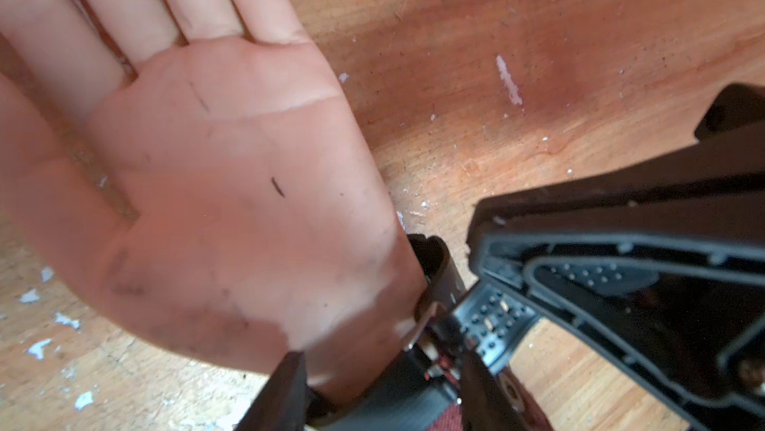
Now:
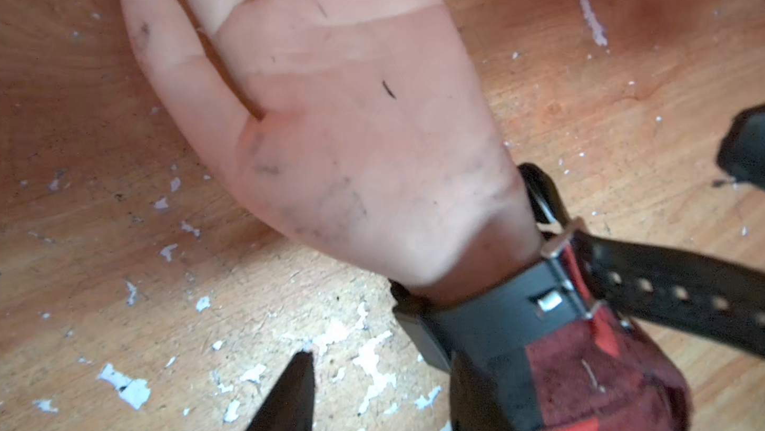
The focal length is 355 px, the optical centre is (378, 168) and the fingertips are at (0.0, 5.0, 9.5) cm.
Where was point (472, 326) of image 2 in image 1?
out of view
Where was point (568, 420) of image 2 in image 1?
out of view
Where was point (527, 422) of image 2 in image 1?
out of view
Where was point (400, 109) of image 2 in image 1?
[289, 208]
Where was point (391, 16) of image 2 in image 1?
[281, 111]
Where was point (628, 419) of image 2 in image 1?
out of view
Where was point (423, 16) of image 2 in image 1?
[316, 109]
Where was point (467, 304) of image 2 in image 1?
[349, 414]
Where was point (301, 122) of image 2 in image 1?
[177, 227]
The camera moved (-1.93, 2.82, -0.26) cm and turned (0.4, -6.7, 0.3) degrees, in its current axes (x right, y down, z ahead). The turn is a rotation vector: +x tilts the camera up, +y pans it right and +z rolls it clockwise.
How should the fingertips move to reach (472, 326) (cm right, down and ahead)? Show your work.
In image 1: out of view, so can't triangulate
Estimated depth ≈ 10.5 cm
Right of the camera ≈ 2.8 cm
Down from the camera ≈ 4.4 cm
From the fingertips = (right, down, depth) - fingertips = (2.8, 4.4, 10.5) - (0.0, 5.0, 9.5) = (2.8, -0.6, 1.0) cm
Would closing now pinch that exact spot? maybe
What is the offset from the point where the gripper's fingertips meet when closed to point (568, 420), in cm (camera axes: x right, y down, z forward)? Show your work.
In image 1: out of view, so can't triangulate
Estimated depth ≈ 10.6 cm
Right of the camera ≈ 5.7 cm
Down from the camera ≈ 7.1 cm
From the fingertips = (right, down, depth) - fingertips = (5.7, 7.1, 10.6) - (0.0, 5.0, 9.5) = (5.7, 2.1, 1.1) cm
Would closing now pinch that exact spot? no
